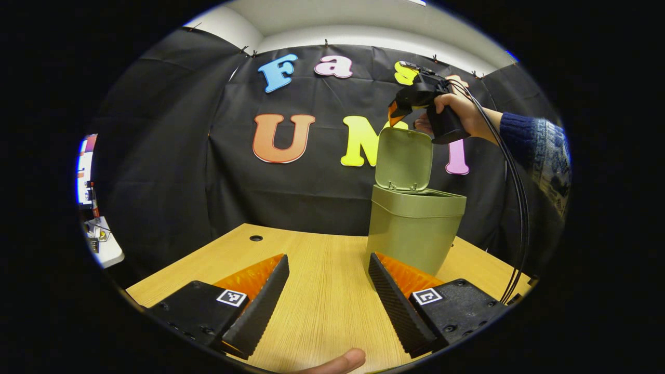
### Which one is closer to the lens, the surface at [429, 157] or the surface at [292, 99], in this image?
surface at [429, 157]

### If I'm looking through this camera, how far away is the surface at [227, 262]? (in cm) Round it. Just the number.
36

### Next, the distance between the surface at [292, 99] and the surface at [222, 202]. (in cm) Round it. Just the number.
68

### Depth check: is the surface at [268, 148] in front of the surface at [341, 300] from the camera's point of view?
No

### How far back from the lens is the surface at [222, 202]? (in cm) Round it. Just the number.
70

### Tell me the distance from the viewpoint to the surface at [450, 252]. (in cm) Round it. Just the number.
47

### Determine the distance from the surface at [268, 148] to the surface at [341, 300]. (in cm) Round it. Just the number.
71

